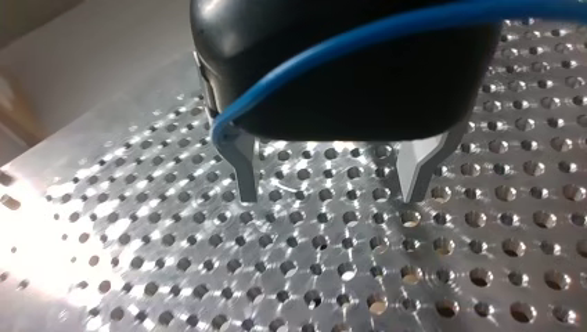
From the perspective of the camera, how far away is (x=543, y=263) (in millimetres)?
175

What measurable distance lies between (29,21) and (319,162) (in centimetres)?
232.2

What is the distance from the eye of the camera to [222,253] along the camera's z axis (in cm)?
21.7

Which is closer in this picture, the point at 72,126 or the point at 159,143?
the point at 159,143

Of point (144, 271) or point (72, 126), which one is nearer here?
point (144, 271)

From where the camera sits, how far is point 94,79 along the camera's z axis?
65.08 inches

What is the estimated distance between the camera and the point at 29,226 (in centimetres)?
26.5

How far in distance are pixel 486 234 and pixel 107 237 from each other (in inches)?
7.94

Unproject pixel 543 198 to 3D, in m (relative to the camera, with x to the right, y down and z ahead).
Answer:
(0.111, 0.009, 0.191)

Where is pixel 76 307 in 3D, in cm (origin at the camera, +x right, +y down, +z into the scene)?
(-11.5, 6.7, 22.0)

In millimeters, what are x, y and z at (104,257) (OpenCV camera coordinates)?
(-108, 44, 235)

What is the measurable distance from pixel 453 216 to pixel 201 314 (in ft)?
0.418

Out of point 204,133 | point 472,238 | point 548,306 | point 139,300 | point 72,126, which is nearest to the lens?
point 548,306

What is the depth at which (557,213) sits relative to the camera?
0.185 meters

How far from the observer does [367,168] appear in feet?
0.739

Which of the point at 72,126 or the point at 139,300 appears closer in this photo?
the point at 139,300

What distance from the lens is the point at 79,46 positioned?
184.0 cm

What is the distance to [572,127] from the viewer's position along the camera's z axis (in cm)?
20.8

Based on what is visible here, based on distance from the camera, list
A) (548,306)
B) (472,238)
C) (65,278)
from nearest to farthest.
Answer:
(548,306), (472,238), (65,278)

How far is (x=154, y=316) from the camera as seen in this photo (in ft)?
0.677

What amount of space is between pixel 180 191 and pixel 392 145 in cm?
12.6

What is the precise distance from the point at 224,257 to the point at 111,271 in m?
0.065

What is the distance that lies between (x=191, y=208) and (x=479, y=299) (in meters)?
0.154
